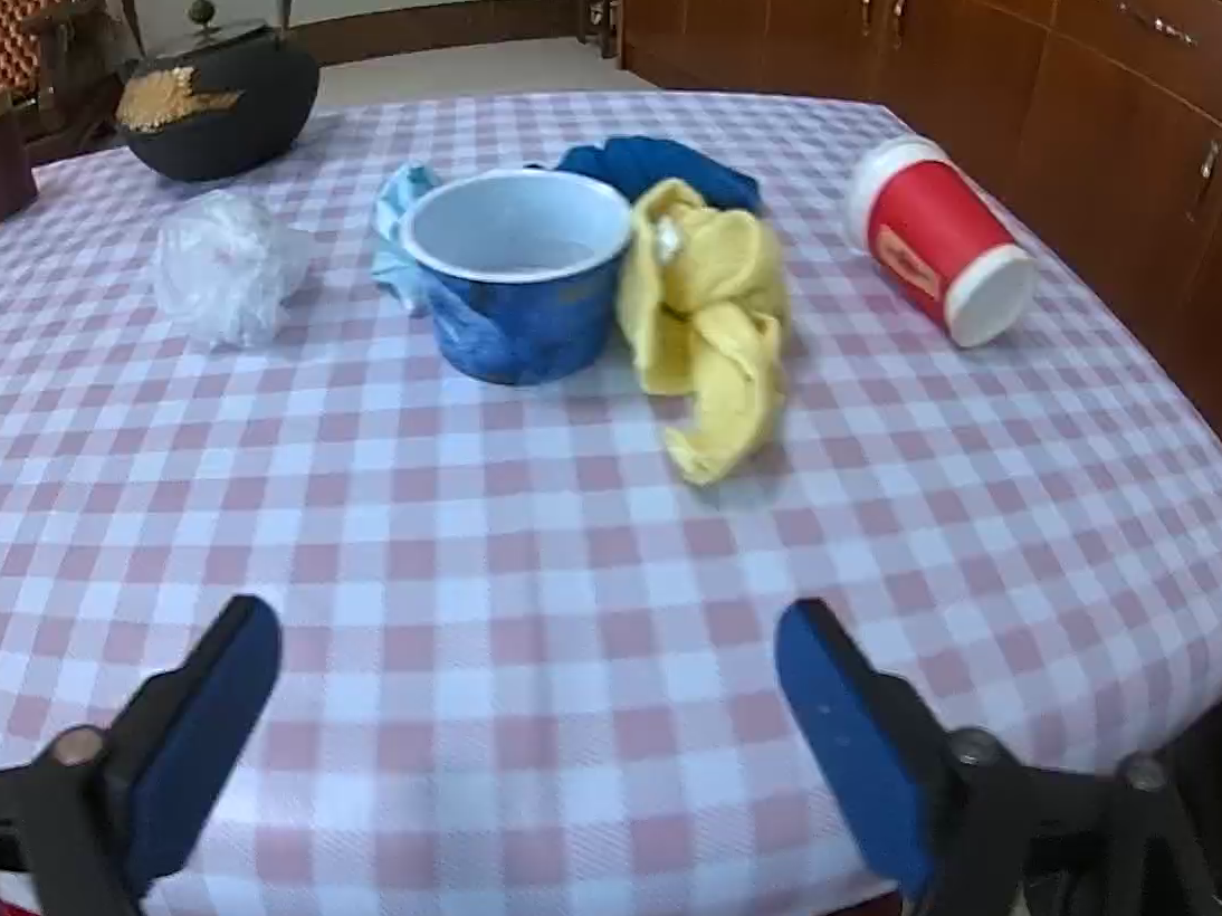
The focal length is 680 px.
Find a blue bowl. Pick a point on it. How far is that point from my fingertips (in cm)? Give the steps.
Where the fingertips would meet: at (518, 597), depth ≈ 13.1 cm
Blue bowl: at (518, 250), depth ≈ 27.6 cm
Ahead = object depth − fingertip depth = 27.6 − 13.1 = 14.5 cm
Right of the fingertips ≈ 0.0 cm
Down from the fingertips ≈ -10.4 cm
Straight-line distance = √(ahead² + right² + down²) = √(14.5² + 0.0² + (-10.4)²) = 17.8 cm
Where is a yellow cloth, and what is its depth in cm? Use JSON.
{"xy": [705, 301], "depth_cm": 22.9}
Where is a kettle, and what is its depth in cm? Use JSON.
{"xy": [215, 104], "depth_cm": 35.8}
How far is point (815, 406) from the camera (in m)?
0.233
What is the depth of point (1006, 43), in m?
0.790
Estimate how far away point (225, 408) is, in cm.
24.4
